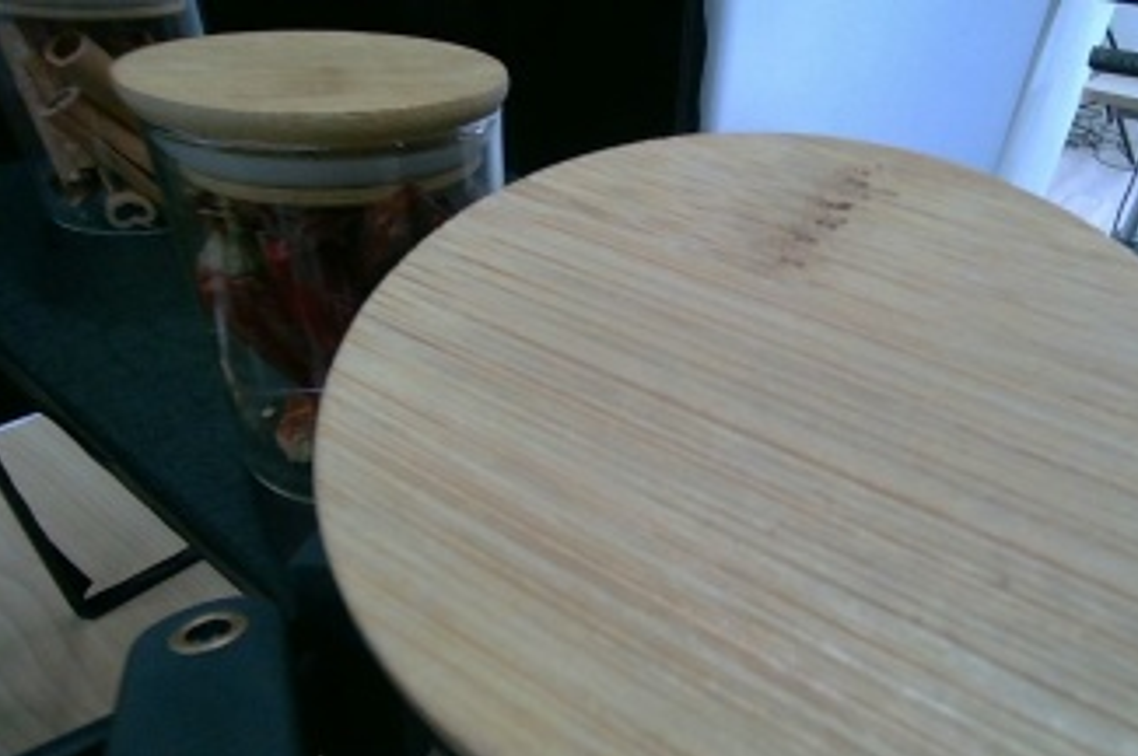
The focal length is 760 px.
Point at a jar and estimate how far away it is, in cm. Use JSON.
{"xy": [323, 131], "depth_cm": 12.0}
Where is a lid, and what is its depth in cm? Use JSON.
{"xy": [281, 89], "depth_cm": 12.7}
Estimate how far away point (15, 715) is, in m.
0.344
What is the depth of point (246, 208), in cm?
13.0
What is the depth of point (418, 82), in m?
0.137
